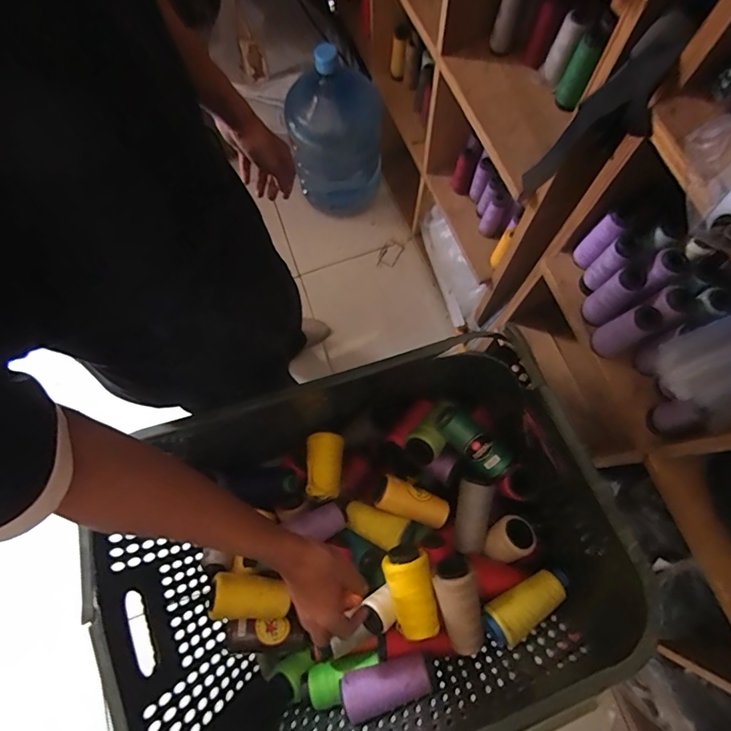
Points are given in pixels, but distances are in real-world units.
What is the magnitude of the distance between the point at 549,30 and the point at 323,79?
0.562m

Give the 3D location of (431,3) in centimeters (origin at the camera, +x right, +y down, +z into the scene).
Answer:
(12.0, -65.5, 82.1)

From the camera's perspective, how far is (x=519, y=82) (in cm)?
79.2

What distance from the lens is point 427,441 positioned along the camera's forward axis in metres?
0.639

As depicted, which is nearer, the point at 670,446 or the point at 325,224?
the point at 670,446

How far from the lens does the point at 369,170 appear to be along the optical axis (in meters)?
1.376

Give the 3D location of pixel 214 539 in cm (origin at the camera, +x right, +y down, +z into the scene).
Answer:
(-14.0, 16.2, 42.2)

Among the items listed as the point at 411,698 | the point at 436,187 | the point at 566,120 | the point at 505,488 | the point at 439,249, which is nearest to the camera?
the point at 411,698

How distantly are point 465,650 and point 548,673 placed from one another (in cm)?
10.3

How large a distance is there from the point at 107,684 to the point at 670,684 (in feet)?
2.912

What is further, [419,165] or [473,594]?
[419,165]

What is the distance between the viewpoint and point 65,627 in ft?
4.140

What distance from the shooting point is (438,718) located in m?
0.497

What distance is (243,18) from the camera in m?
1.090

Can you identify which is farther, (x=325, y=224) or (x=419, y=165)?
(x=325, y=224)

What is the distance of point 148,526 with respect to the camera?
392 mm

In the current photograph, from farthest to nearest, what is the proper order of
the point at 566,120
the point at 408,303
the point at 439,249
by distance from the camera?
the point at 408,303, the point at 439,249, the point at 566,120

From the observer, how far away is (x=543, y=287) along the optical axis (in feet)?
2.383

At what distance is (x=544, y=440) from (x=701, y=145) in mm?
320

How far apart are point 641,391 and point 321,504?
1.586ft

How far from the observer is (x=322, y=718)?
57.7 centimetres

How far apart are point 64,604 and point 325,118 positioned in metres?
1.520

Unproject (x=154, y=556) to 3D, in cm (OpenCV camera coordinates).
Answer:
(-27.1, 24.6, 58.4)
